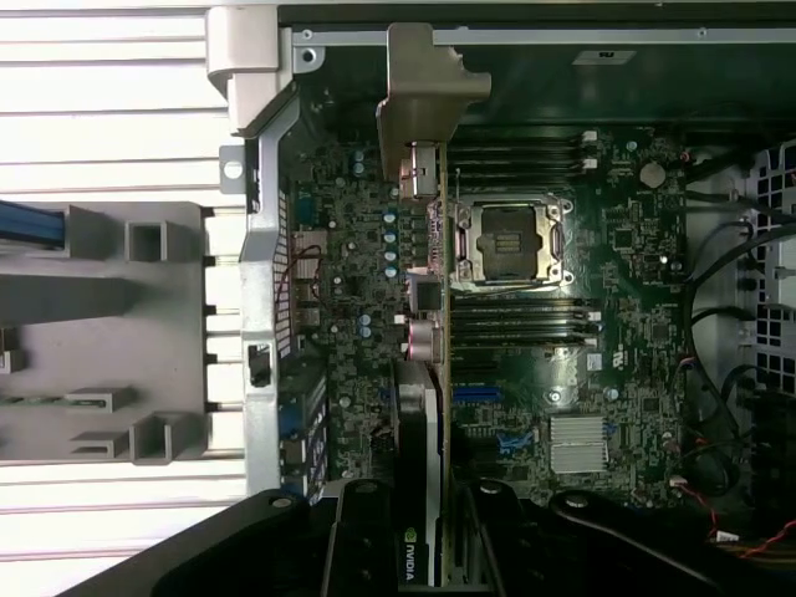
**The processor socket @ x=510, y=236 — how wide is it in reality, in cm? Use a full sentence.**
Width-wise, the processor socket @ x=510, y=236 comes in at 8.3 cm.

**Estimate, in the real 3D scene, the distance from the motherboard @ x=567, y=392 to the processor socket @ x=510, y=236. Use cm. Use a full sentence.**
The motherboard @ x=567, y=392 and the processor socket @ x=510, y=236 sit about 13.1 cm from each other.

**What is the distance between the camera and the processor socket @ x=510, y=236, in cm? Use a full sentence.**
Measured from the camera, the processor socket @ x=510, y=236 is 37.8 cm away.

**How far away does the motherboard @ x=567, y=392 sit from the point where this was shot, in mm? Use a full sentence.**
Looking through the camera, the motherboard @ x=567, y=392 is about 386 mm away.

